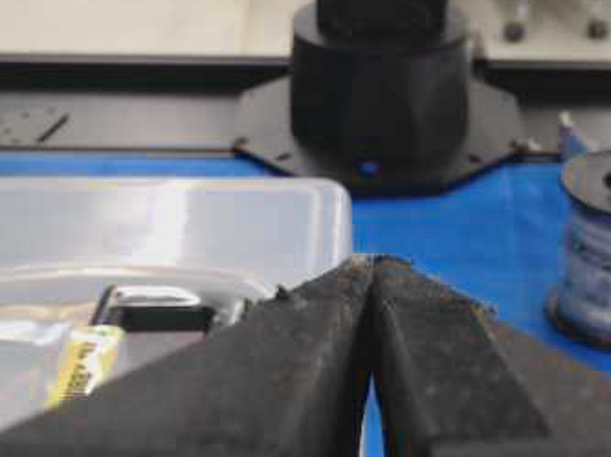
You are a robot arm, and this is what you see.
The distance between the lens and pixel 57,289 is 614 mm.
The camera sees pixel 92,413 at a depth of 72 mm.
Pixel 600,279 lies at roughly 553 mm from the camera.
From where the picture was taken, pixel 600,283 is about 554 mm away.
